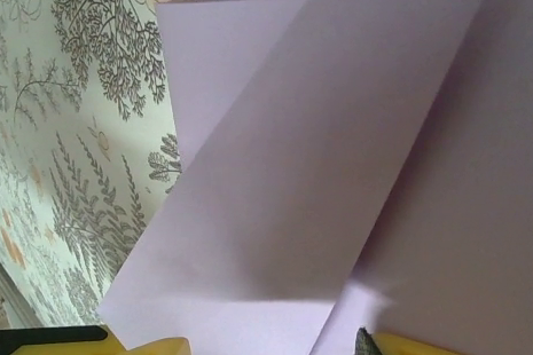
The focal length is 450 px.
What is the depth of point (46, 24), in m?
0.182
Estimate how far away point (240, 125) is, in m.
0.089
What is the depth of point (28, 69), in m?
0.219
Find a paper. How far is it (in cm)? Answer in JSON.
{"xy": [241, 265], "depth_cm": 10.1}
